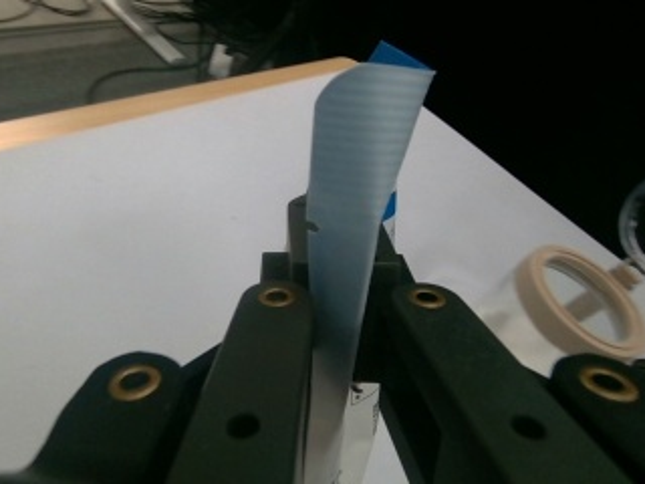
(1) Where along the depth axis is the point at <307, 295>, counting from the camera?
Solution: 8.0 cm
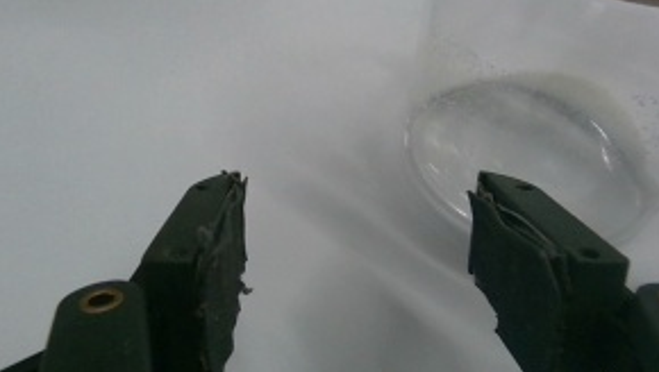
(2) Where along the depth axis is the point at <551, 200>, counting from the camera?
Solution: 8.5 cm
